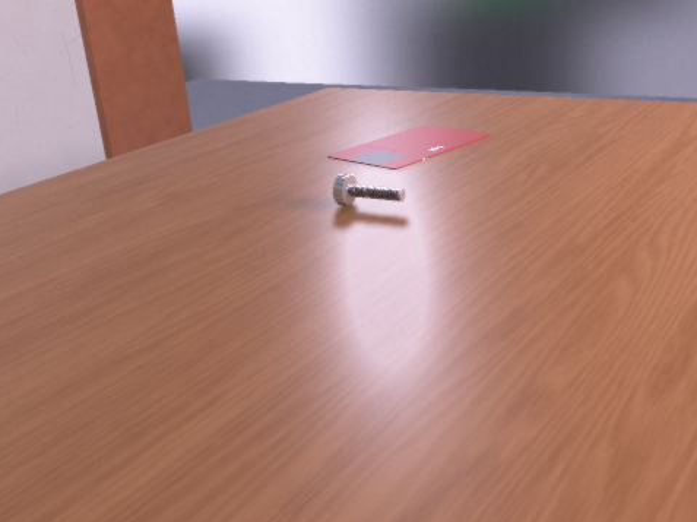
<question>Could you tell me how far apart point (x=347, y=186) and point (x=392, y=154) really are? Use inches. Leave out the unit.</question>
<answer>3.6</answer>
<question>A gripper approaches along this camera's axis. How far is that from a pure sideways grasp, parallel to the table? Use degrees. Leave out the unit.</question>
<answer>22</answer>
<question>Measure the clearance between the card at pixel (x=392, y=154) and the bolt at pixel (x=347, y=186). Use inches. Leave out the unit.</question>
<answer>2.1</answer>
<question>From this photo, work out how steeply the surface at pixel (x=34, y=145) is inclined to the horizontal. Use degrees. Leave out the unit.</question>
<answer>90</answer>
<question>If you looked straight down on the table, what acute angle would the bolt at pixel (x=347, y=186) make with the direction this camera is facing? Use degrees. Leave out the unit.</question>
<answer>58</answer>
